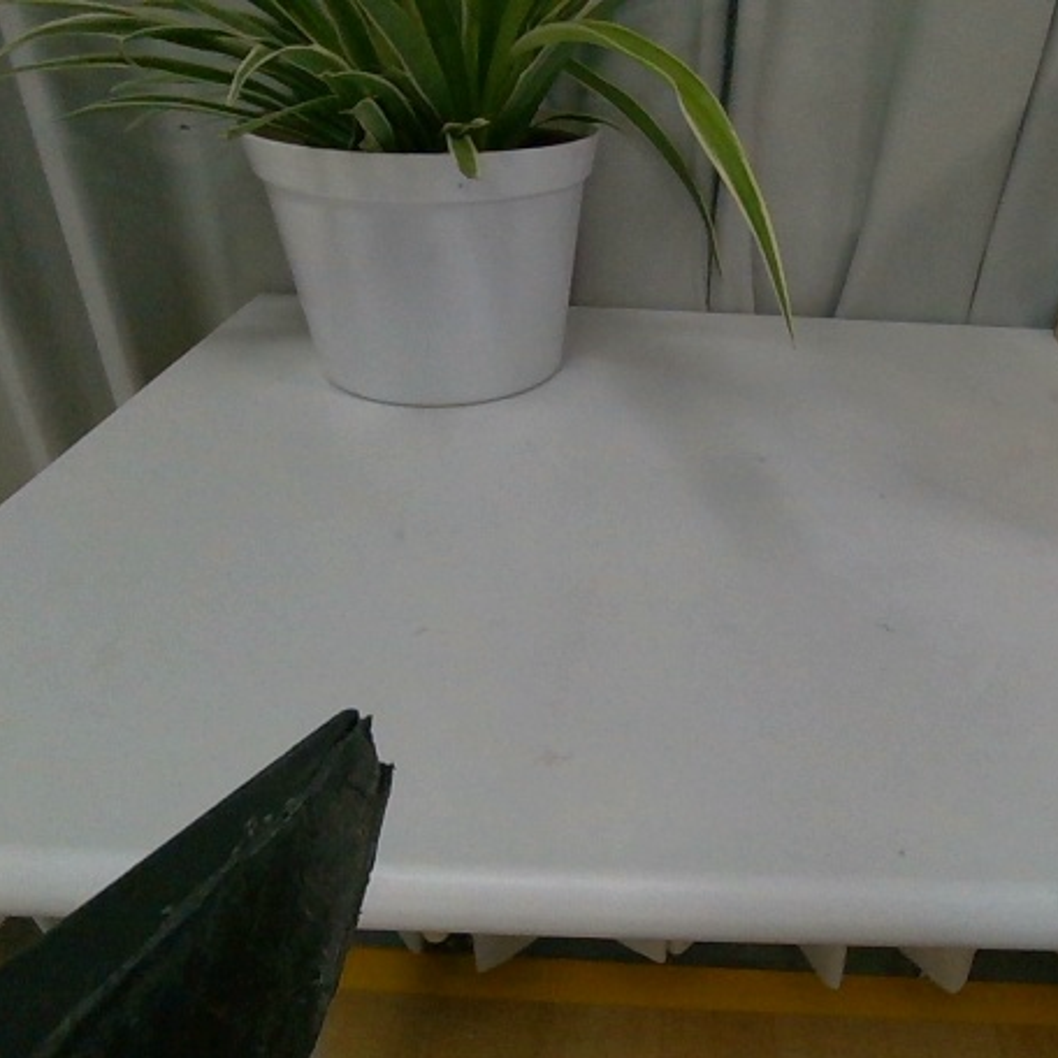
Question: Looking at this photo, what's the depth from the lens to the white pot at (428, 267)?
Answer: 447 mm

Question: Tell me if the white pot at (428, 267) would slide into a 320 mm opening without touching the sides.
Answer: yes

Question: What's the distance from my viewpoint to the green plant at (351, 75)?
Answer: 370 mm

